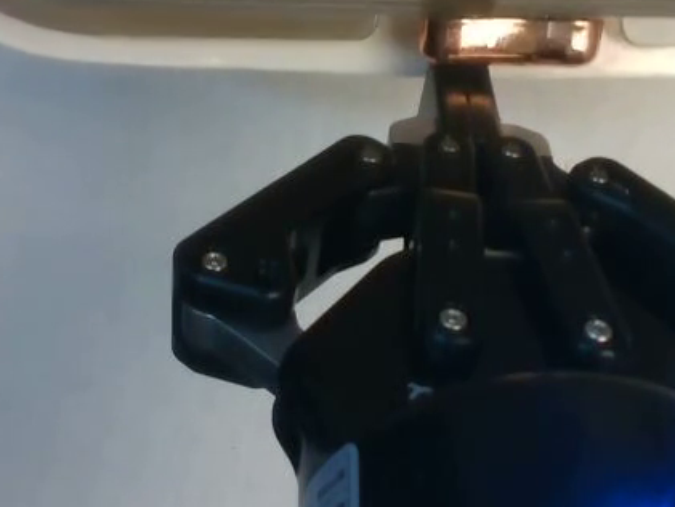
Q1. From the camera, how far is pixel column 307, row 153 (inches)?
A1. 16.4 in

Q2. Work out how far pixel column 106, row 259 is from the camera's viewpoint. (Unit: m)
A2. 0.433 m

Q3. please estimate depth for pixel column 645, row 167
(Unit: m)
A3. 0.425 m

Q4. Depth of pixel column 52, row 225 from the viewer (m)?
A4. 0.426 m

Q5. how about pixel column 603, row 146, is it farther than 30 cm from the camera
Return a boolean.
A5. true

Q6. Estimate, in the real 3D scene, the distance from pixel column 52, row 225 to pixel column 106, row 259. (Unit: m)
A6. 0.028 m

